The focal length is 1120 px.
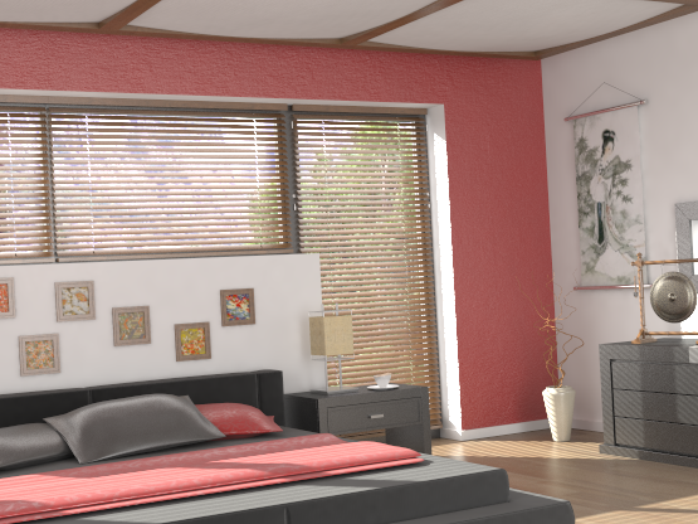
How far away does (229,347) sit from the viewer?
6.09 metres

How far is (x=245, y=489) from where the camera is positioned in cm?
397

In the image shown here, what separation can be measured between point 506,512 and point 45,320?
8.90ft

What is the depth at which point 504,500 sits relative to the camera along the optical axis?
13.5 ft

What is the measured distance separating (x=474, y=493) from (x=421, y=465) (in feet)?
0.99

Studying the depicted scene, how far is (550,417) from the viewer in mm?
6724

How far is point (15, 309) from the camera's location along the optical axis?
5.51 metres

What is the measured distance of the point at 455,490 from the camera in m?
4.01

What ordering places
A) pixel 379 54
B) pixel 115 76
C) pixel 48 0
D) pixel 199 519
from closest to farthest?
pixel 199 519, pixel 48 0, pixel 115 76, pixel 379 54

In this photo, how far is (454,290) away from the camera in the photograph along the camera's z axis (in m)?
6.99

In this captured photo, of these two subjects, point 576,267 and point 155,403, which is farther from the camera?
point 576,267

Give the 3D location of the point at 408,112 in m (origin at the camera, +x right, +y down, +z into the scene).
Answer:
(0.37, -0.94, 7.05)

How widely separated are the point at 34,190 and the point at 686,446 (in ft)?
12.0

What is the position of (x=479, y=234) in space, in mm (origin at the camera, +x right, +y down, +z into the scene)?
(828, -170, 7102)

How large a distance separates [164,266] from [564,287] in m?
2.76

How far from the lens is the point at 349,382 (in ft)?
22.2

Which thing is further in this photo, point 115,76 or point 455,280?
point 455,280

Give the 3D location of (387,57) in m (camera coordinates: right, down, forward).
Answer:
(0.24, -1.24, 6.81)

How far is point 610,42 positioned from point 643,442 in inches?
96.9

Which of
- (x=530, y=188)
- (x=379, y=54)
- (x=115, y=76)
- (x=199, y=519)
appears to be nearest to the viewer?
(x=199, y=519)

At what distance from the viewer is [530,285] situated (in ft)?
23.9

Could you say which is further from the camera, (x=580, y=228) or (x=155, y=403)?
(x=580, y=228)

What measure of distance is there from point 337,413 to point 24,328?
1.68m
